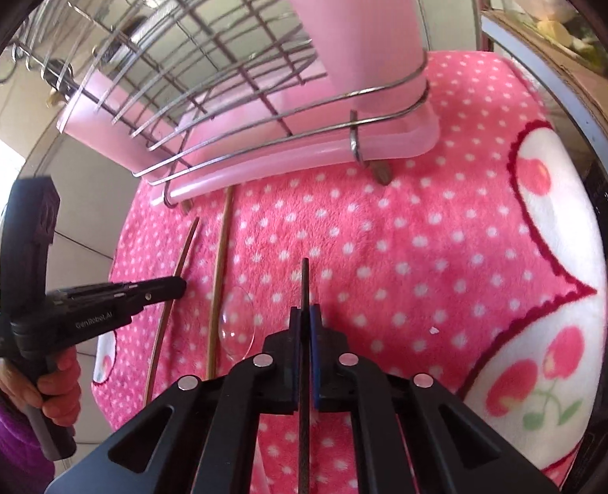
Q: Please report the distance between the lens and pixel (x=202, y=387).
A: approximately 6.6 cm
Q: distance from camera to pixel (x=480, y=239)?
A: approximately 10.8 cm
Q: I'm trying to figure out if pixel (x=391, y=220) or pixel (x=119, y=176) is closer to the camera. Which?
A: pixel (x=391, y=220)
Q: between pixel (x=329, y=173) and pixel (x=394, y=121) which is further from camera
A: pixel (x=329, y=173)
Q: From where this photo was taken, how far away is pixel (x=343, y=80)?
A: approximately 9.8 cm
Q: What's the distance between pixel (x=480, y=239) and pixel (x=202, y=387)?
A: approximately 14.6 cm
